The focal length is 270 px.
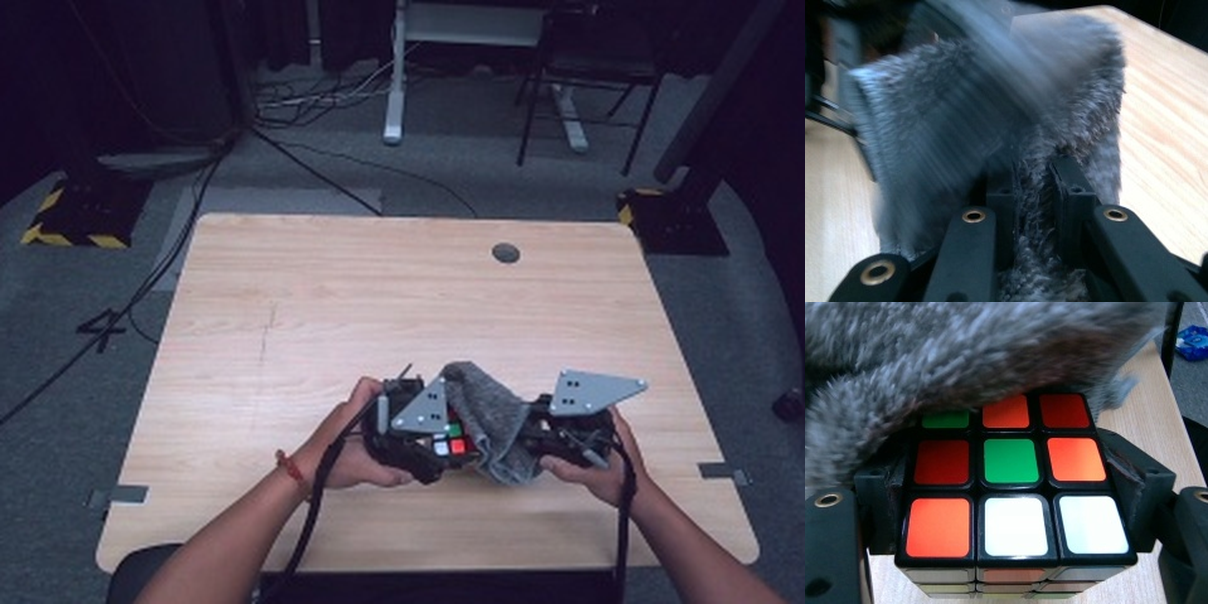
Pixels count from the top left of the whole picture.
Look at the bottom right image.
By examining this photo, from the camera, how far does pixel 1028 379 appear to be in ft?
0.304

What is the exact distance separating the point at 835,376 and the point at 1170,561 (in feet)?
0.370

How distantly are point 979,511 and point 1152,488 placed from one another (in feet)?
0.154

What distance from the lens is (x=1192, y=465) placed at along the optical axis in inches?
8.13

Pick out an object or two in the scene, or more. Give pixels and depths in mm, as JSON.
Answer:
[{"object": "cube", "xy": [1013, 491], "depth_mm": 80}]

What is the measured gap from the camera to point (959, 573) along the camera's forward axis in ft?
0.235

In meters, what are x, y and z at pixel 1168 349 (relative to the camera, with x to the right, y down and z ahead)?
(0.163, -0.105, 0.290)

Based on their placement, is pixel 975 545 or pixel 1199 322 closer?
pixel 975 545

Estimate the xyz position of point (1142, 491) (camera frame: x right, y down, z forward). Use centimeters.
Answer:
(3.6, 1.0, 7.6)

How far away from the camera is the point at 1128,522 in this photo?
0.081m

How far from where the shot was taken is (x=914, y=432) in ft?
0.290

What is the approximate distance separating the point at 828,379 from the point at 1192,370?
4.676ft

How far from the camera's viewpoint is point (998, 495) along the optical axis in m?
0.079

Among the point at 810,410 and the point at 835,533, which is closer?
the point at 835,533

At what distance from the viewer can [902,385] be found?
0.083 metres

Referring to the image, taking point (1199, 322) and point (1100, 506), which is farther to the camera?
point (1199, 322)

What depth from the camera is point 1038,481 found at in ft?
0.269

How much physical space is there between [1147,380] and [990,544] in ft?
0.801
